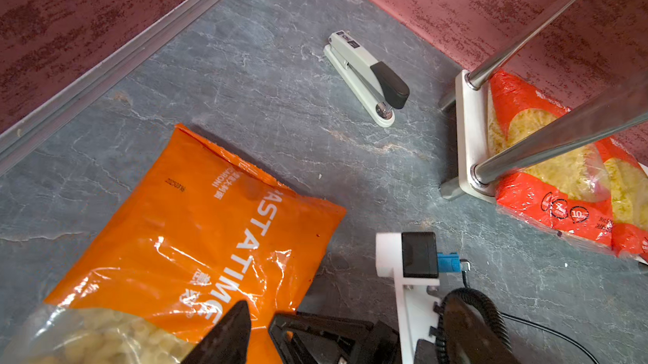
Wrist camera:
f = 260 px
**Question:** Would the right arm have the shorter reach to the orange bag at pixel <555, 194>, if arms stood at the photo's left and right edges?
(1) yes (2) no
**Answer:** 1

**Question:** Which half of the photo should I crop off to keep the part of the orange bag at pixel <555, 194>, right or left?
(1) left (2) right
**Answer:** 1

